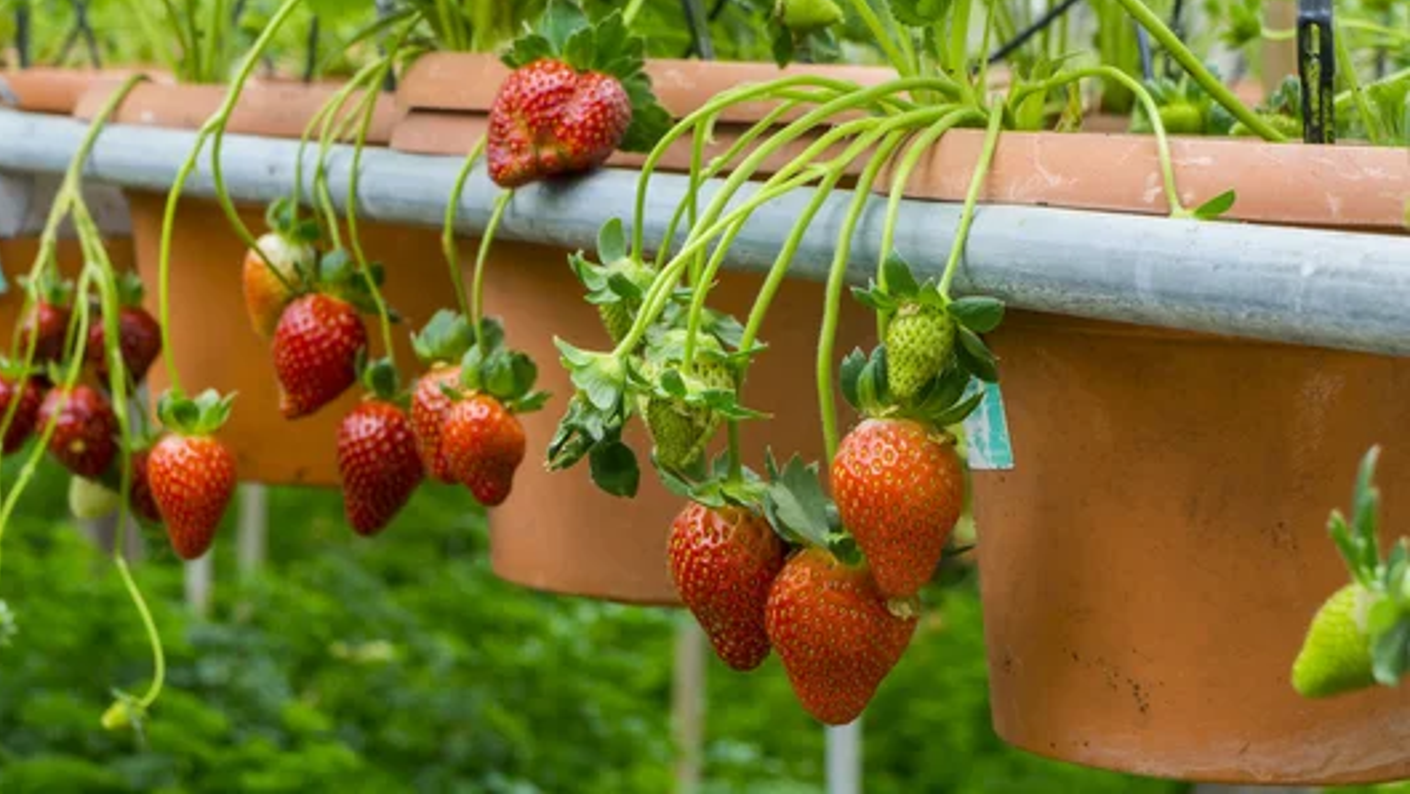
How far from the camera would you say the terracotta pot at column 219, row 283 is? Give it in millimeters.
1213 millimeters
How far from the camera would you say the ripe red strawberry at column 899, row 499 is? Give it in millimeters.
780 millimeters
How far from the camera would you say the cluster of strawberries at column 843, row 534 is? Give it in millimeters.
802 millimeters
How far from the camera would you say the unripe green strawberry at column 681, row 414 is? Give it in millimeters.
809 millimeters
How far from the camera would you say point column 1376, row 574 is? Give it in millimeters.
655 millimeters
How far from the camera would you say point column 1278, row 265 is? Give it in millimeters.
729 millimeters
